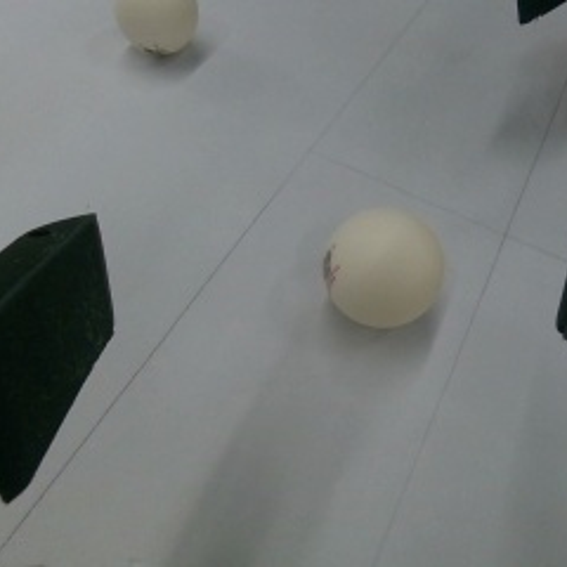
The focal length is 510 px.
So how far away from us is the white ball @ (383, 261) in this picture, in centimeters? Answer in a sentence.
The distance from the camera to the white ball @ (383, 261) is 15.7 cm.
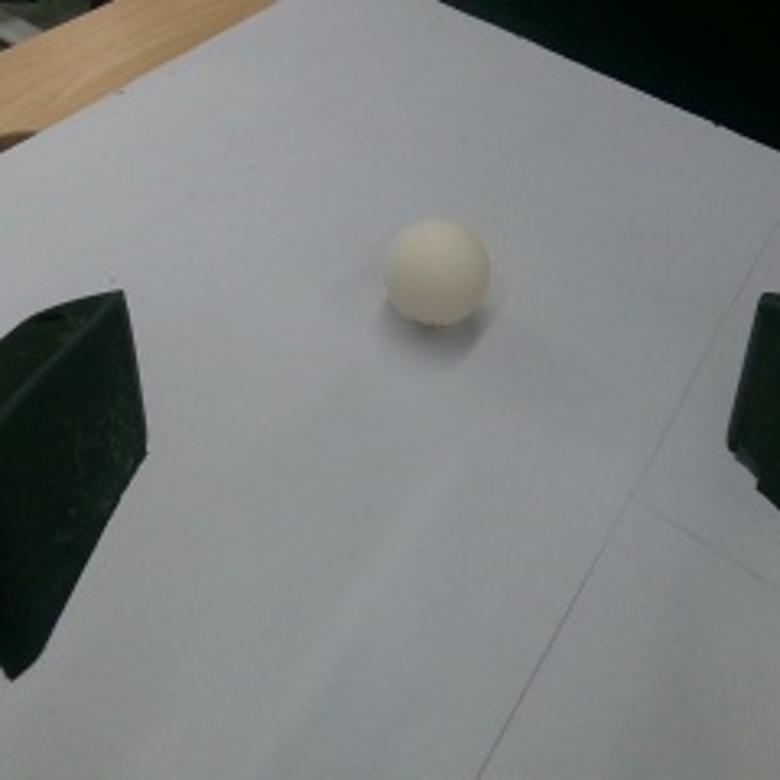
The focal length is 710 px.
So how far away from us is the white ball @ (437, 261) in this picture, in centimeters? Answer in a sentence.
The distance from the camera to the white ball @ (437, 261) is 25.1 cm.
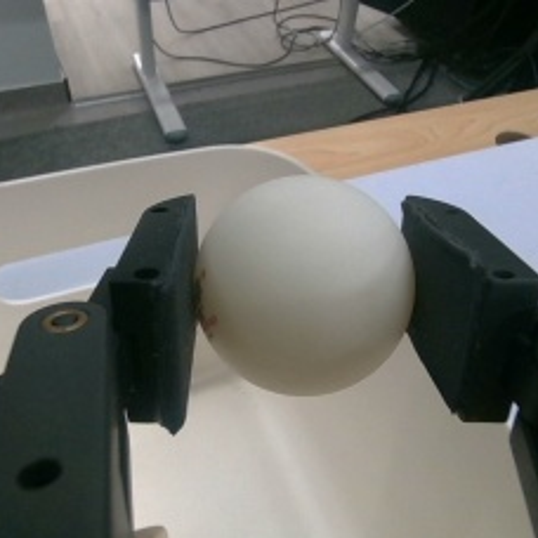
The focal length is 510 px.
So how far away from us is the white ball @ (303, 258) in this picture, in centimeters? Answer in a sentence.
The distance from the camera to the white ball @ (303, 258) is 10.0 cm.
